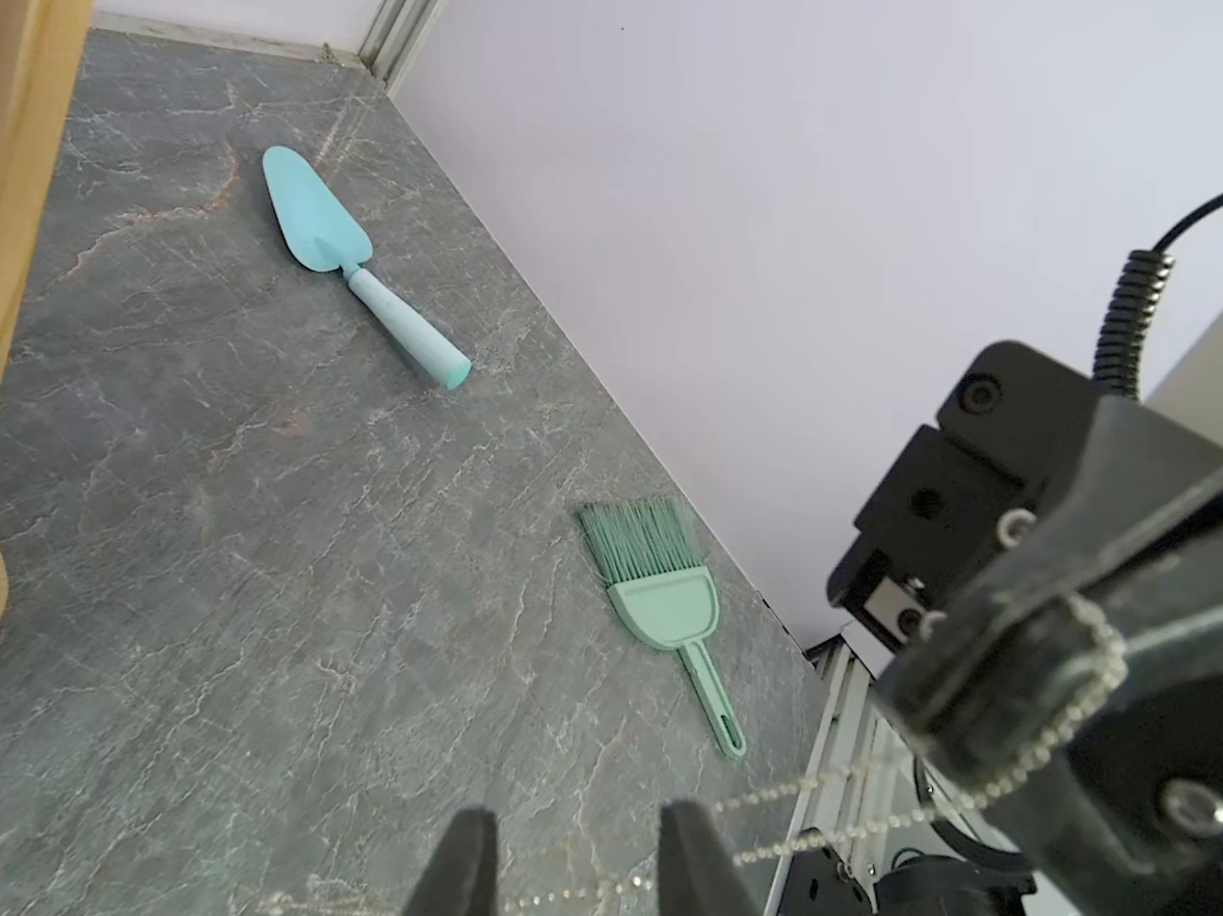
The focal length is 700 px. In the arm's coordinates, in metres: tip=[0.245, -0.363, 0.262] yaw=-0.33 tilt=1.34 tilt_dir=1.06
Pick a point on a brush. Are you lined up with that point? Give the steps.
Brush: pixel (647, 577)
Where the gripper would land if lowered straight down: (566, 843)
Offset right in the picture ~ 0.253 m
Offset up in the picture ~ 0.285 m
Picture right, in the arm's axes = (cos(yaw), sin(yaw)) = (cos(-0.33), sin(-0.33)) = (0.946, -0.324)
Picture up, in the arm's axes = (-sin(yaw), cos(yaw)) = (0.324, 0.946)
Move = offset right * picture right + offset up * picture up = 0.253 * (0.946, -0.324) + 0.285 * (0.324, 0.946) = (0.332, 0.188) m
Target = tip + move = (0.245, -0.363) + (0.332, 0.188) = (0.577, -0.175) m
Distance to move = sqrt(0.332**2 + 0.188**2) = 0.382 m
Lined up (within 0.02 m)? 0.382 >= 0.02, so no
